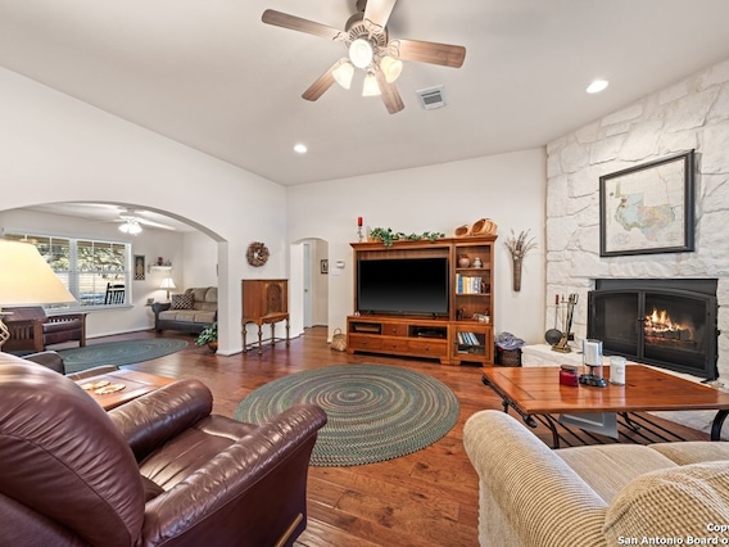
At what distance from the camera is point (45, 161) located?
8.34ft

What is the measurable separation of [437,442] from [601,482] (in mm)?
1160

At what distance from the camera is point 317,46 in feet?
6.62

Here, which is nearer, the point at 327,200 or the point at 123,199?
the point at 123,199

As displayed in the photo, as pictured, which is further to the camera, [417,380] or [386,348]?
[386,348]

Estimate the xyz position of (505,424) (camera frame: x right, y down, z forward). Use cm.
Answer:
(51, 54, 98)

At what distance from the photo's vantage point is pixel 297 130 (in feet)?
10.5

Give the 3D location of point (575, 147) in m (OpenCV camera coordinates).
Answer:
(2.40, -1.43, 3.06)

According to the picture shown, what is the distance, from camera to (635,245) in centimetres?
252

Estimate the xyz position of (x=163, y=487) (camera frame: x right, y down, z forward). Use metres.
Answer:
(-0.73, 0.79, 1.10)

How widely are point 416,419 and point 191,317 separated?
17.1ft

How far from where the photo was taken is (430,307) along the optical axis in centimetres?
392

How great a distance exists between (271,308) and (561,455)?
167 inches

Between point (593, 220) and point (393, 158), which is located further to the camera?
point (393, 158)

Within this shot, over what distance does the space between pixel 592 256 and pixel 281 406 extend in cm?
349

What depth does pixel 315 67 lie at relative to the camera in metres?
2.21

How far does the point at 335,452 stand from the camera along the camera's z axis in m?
1.92

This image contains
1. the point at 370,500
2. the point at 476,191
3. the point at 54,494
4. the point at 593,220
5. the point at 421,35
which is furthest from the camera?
the point at 476,191

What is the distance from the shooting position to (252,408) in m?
2.56

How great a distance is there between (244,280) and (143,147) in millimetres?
1998

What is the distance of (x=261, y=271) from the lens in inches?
191

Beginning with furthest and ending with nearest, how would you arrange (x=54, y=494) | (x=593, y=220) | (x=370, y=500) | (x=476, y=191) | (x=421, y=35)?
(x=476, y=191)
(x=593, y=220)
(x=421, y=35)
(x=370, y=500)
(x=54, y=494)

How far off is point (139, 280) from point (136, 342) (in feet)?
6.44
